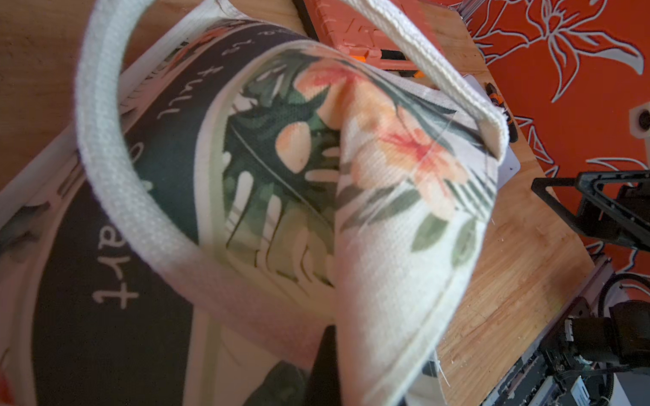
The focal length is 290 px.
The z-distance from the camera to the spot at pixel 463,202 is 84 mm.
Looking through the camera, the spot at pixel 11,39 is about 279 mm away.
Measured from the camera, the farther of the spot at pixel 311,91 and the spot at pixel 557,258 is the spot at pixel 557,258.
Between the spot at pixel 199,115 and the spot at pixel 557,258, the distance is 688 mm.
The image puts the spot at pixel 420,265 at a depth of 73 mm.
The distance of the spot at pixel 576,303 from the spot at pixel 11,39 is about 874 mm.
